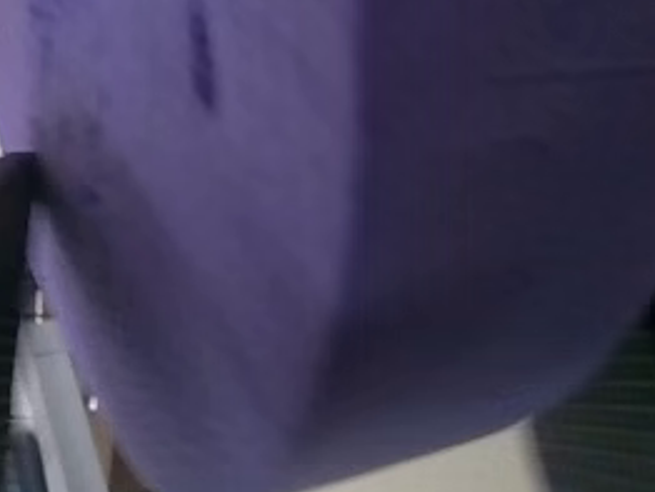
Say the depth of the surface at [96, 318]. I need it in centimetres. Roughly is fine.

10

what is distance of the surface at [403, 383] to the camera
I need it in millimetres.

67

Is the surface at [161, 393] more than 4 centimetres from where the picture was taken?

Yes.

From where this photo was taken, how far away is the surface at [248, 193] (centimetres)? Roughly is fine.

6

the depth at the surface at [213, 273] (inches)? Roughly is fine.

3

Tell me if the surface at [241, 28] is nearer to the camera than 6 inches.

Yes.

